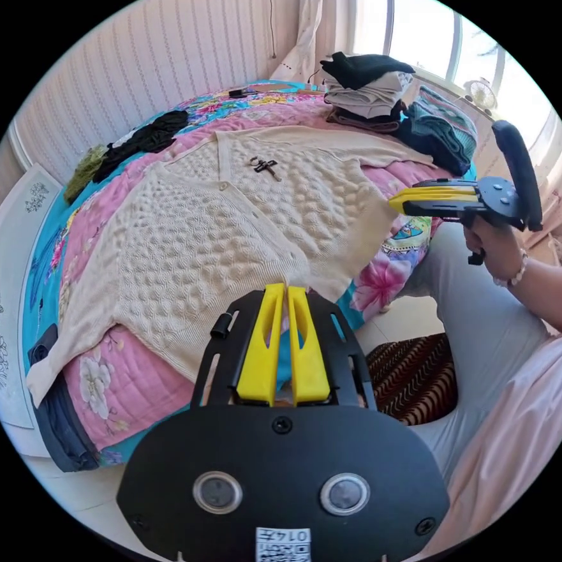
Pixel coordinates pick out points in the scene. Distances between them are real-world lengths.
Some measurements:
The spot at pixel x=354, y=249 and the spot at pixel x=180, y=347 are 0.280 metres apart.
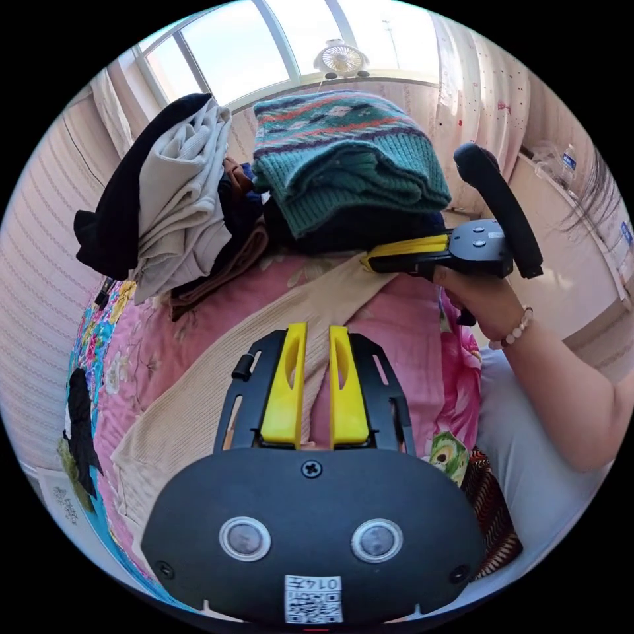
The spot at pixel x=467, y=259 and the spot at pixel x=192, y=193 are 0.284 metres apart.
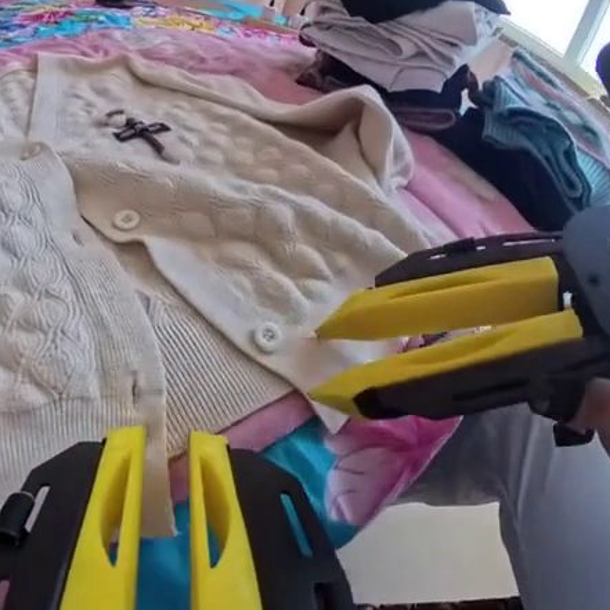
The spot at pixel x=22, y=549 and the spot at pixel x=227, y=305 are 0.166 metres apart.
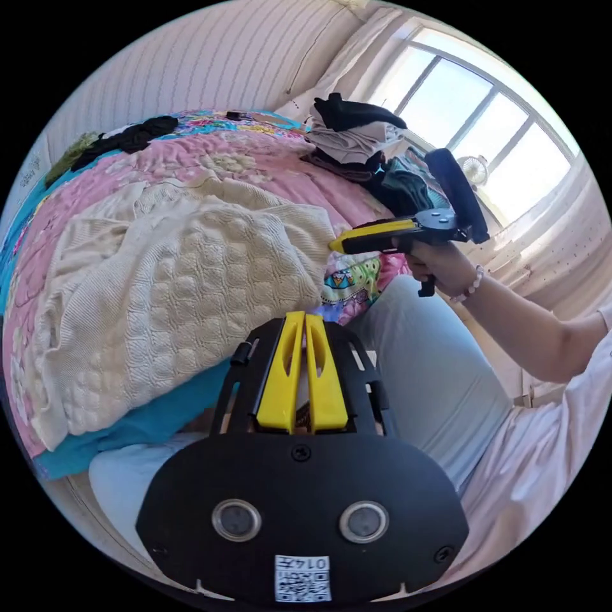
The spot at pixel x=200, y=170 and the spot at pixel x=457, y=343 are 0.639 metres apart.
